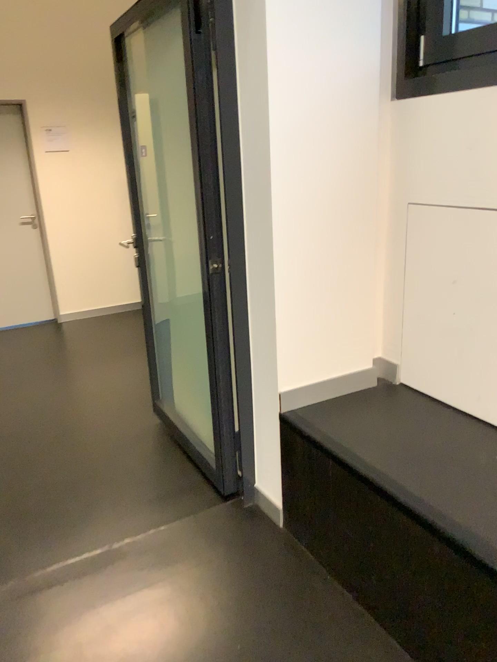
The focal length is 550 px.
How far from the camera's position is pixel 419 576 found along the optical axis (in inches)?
57.3

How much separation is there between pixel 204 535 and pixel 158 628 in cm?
45

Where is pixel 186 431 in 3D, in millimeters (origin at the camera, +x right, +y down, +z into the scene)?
(-306, 543, 2750)

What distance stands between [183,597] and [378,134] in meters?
1.72

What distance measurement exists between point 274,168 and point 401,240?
59 centimetres

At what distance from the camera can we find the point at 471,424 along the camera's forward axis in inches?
71.7

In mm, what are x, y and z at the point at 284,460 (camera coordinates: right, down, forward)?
(139, 507, 2035)

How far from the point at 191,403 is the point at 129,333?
7.86ft

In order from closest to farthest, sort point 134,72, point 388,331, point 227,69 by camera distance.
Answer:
point 227,69 → point 388,331 → point 134,72

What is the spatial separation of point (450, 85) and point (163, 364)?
198cm

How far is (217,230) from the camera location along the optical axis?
2.02 m

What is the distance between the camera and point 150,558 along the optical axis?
6.56 ft

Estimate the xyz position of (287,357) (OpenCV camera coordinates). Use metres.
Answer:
(0.14, 0.12, 1.95)

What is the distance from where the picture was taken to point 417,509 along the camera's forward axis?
144 centimetres

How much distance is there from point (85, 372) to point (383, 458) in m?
2.88

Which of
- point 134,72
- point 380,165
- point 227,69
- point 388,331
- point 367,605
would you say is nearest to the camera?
point 367,605

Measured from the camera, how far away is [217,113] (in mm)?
1915

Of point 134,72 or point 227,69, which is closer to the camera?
point 227,69

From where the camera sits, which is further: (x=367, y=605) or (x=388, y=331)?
(x=388, y=331)

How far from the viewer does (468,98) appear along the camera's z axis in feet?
5.51

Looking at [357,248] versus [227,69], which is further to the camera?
[357,248]

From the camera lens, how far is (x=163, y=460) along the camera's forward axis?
274 cm

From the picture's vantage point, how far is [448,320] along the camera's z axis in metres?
1.89
